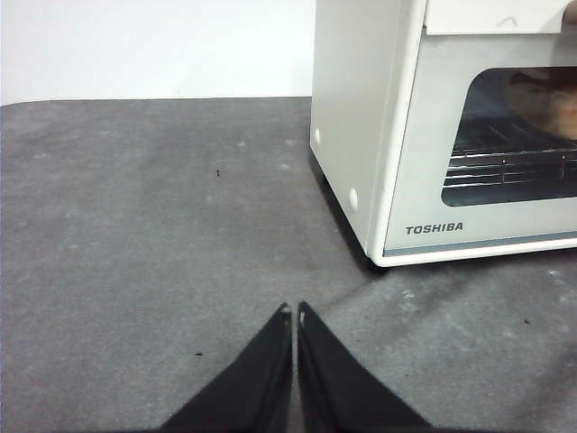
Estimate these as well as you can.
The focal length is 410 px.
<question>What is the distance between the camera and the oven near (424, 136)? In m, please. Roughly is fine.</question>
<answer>0.24 m</answer>
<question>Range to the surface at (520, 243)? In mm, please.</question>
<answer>300 mm</answer>
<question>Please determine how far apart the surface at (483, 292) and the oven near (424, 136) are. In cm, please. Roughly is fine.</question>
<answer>14 cm</answer>
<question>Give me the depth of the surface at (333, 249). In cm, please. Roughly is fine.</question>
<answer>34 cm</answer>
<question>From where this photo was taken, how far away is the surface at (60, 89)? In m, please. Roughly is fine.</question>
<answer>0.64 m</answer>
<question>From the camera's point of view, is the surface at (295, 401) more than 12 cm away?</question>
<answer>yes</answer>
